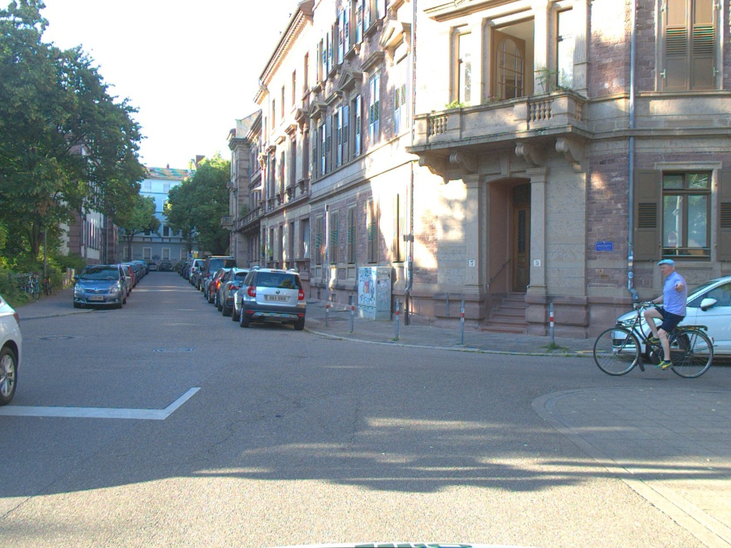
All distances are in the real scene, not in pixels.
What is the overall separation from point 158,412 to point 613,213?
13.2 metres

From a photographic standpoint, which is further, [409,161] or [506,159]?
[409,161]

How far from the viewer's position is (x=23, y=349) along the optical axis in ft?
28.2

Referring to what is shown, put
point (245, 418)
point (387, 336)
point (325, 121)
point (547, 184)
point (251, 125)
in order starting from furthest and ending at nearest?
1. point (251, 125)
2. point (325, 121)
3. point (547, 184)
4. point (387, 336)
5. point (245, 418)

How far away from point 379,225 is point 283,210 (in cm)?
1848

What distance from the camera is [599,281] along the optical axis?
58.0ft

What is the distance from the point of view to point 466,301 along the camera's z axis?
1994cm

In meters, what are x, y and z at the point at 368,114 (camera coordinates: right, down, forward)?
(0.13, -5.42, 26.35)

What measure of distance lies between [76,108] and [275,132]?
14.2m

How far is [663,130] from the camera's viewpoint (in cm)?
1699

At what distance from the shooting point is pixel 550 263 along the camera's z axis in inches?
725

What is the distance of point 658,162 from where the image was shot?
16973 millimetres

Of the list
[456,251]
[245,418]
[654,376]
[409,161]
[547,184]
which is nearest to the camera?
[245,418]

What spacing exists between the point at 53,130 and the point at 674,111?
32.2m

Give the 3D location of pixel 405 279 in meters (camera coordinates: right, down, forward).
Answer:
(1.21, 0.15, 22.12)

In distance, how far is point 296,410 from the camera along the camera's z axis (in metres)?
7.36

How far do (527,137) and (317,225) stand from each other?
17466mm

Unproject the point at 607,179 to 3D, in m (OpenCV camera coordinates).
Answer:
(5.77, -2.14, 17.47)

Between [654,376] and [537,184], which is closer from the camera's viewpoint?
[654,376]

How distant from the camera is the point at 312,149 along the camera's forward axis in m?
35.2

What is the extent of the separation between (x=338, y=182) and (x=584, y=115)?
45.6 feet

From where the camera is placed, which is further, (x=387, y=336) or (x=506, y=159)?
(x=506, y=159)

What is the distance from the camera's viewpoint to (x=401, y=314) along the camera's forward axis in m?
22.0
